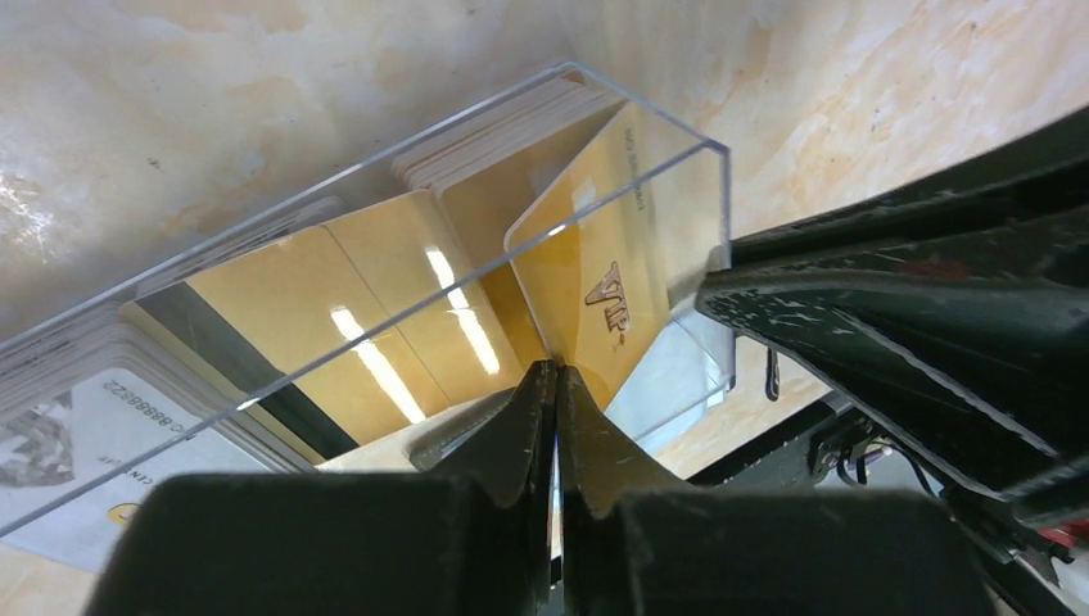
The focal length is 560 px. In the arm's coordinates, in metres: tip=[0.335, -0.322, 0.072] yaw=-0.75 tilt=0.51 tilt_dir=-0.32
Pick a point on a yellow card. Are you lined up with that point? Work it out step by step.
Yellow card: pixel (587, 275)
Spot straight below the gripper: (479, 275)
Gap right in the image ~ 0.010 m
Gap up in the image ~ 0.030 m
Image right, in the arm's axes = (cos(yaw), sin(yaw)) = (cos(-0.75), sin(-0.75)) = (0.732, -0.682)
Image up, in the arm's axes = (-sin(yaw), cos(yaw)) = (0.682, 0.732)
Move = gap right * image right + gap up * image up = 0.010 * (0.732, -0.682) + 0.030 * (0.682, 0.732) = (0.028, 0.015) m
New position = tip + move = (0.335, -0.322) + (0.028, 0.015) = (0.363, -0.307) m
Length of the move = sqrt(0.028**2 + 0.015**2) = 0.032 m
Lined up (within 0.02 m)? 0.032 >= 0.02, so no
